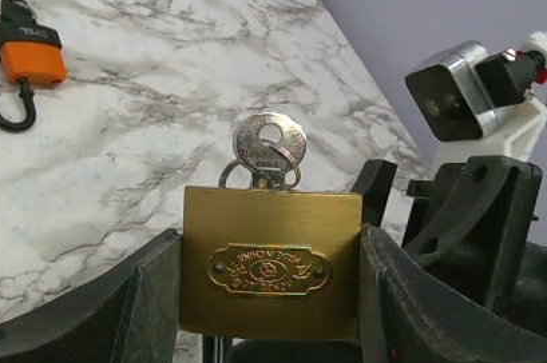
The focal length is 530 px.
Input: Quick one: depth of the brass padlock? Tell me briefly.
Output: About 13.6cm.
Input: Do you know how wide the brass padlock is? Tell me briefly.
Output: Around 4.7cm across.
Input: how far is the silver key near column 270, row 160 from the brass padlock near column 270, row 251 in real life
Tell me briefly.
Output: Roughly 3.0cm.
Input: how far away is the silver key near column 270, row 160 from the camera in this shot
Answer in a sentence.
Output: Its depth is about 15.3cm.
